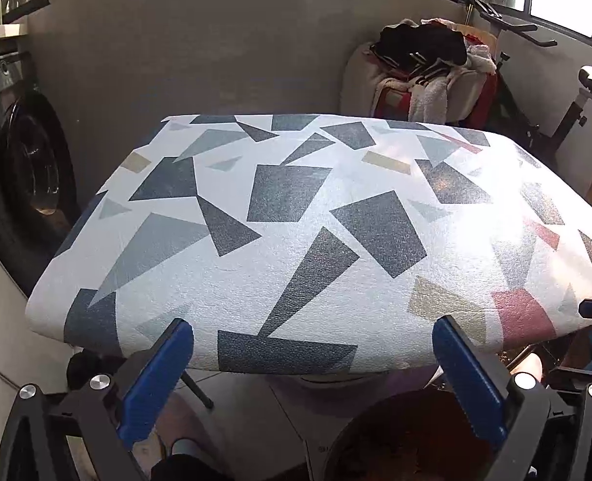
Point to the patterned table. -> 312,226
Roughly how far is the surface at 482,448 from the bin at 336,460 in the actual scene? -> Approximately 22.4 centimetres
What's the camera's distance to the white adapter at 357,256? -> No white adapter visible
